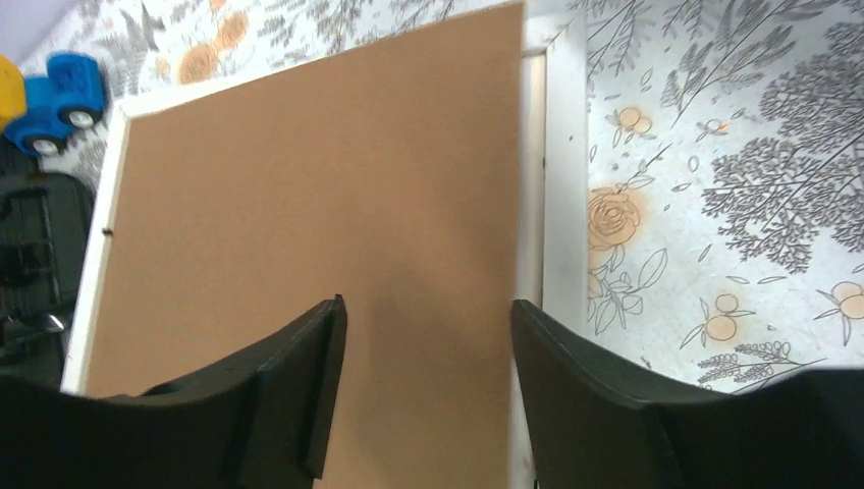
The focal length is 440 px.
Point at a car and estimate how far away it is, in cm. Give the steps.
Pixel: (52, 102)
Endpoints: (52, 54), (52, 155)
Apparent span = 155 - 54 = 101 px
True span ≈ 8.5 cm
Distance from the camera = focal length × true span / apparent span = 440 × 8.5 / 101 = 37.0 cm
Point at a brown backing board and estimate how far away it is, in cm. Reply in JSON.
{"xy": [319, 183], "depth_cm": 23.8}
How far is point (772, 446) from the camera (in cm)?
4.4
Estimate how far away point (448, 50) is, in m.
0.219
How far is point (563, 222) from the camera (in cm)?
19.2
